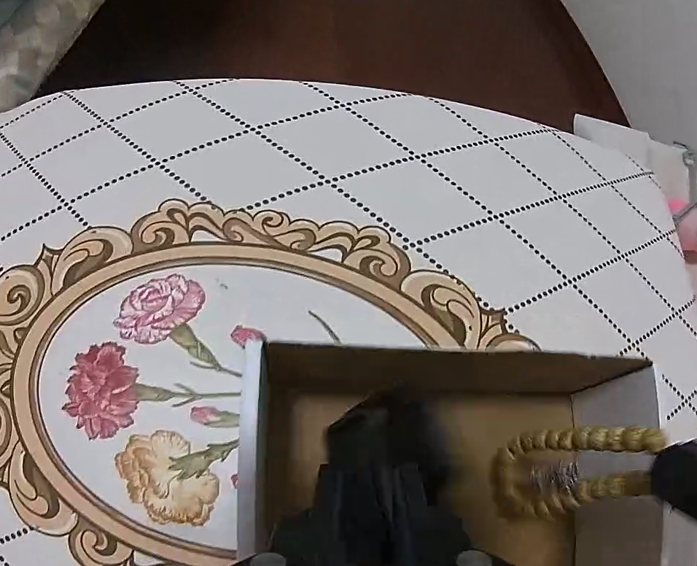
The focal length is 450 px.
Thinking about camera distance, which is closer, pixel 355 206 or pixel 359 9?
pixel 355 206

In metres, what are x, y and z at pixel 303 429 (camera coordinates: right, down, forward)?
(-0.022, 0.070, 0.204)

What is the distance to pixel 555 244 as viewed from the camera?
0.277 metres

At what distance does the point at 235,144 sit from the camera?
0.886ft

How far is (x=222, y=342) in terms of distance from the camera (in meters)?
0.219

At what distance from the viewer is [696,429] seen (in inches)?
9.36

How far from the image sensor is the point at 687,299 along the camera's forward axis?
28.2 centimetres

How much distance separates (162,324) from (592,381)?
0.738ft

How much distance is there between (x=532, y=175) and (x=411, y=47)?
91.7 centimetres

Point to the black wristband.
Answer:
(393,432)

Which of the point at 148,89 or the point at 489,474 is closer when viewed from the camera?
the point at 489,474

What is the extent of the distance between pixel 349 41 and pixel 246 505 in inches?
44.20

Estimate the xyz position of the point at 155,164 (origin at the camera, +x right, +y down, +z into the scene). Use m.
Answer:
(-0.120, -0.078, 0.257)

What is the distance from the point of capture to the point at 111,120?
0.881ft

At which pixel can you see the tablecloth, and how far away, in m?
(284, 171), 0.266 m

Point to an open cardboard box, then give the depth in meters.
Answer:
(621, 403), 0.188 meters

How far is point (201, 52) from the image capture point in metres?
0.935

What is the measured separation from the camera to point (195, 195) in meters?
0.251

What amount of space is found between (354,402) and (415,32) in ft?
3.792

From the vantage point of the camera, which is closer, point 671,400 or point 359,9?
point 671,400
